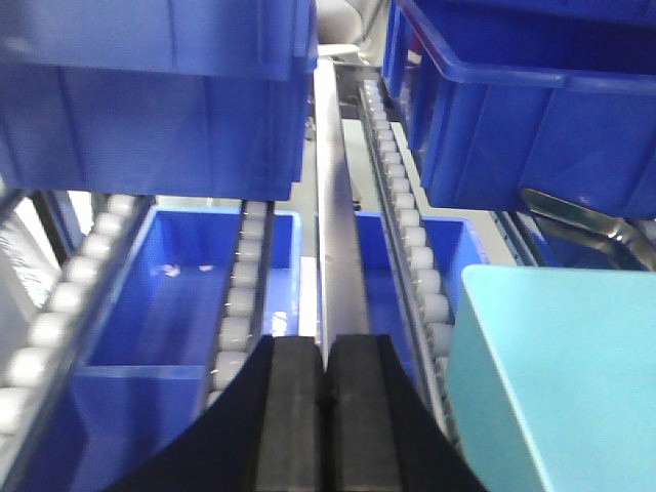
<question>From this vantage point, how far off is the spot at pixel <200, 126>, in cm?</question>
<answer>51.6</answer>
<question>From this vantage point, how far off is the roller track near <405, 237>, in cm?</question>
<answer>57.4</answer>
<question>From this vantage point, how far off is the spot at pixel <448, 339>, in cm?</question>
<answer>42.5</answer>
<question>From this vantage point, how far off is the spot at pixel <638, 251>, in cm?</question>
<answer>54.6</answer>
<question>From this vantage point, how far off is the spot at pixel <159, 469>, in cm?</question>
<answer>7.0</answer>
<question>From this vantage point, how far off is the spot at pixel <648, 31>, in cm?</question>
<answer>74.6</answer>
